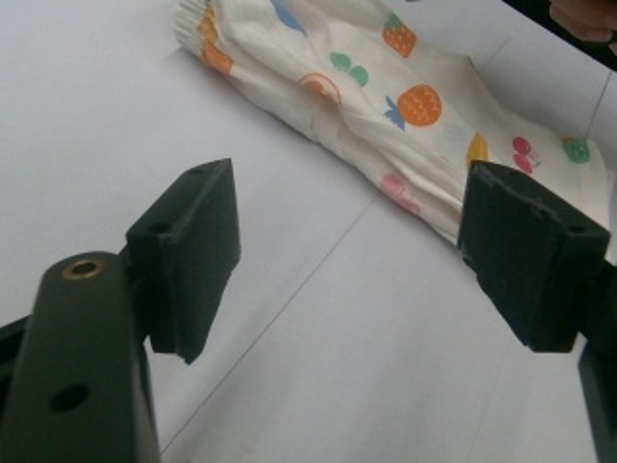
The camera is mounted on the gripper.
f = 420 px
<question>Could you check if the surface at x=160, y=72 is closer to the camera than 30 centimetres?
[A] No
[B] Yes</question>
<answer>B</answer>
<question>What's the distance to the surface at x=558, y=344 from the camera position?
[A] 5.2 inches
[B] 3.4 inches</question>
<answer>B</answer>
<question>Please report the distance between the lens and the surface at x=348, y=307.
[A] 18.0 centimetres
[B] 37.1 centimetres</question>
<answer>A</answer>
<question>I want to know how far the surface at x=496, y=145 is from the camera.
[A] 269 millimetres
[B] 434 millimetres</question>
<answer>A</answer>
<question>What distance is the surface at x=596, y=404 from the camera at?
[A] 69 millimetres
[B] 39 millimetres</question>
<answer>A</answer>
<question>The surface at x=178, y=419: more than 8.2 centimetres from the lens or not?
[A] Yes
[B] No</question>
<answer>A</answer>
